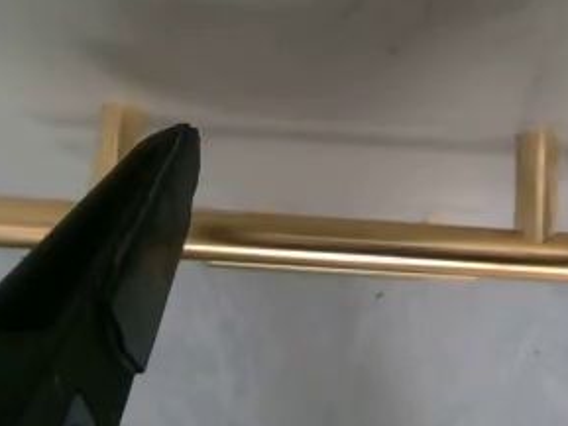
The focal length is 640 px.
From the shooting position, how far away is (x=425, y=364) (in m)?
0.543

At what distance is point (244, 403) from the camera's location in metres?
0.550

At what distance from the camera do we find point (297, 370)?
0.551m

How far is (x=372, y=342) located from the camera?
0.549 m

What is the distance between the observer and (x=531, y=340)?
53.7 cm

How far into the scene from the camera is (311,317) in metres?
0.555

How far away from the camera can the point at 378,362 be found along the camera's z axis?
547 millimetres

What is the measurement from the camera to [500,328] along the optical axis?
21.29 inches

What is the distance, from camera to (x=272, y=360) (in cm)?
55.4
